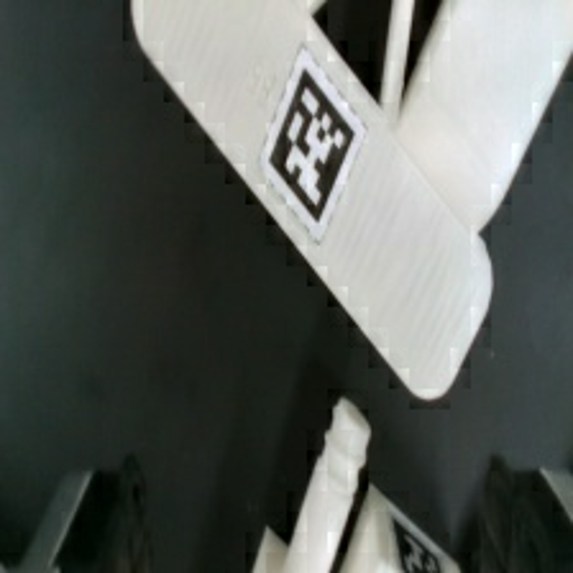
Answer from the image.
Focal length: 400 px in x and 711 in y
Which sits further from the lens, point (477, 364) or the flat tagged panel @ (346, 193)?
Point (477, 364)

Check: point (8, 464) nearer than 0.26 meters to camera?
Yes

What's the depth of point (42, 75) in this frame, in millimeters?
Approx. 154 millimeters

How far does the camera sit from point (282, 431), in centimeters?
Approx. 16.1 centimeters

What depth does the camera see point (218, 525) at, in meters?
Approx. 0.168 meters

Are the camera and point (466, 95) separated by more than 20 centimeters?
No

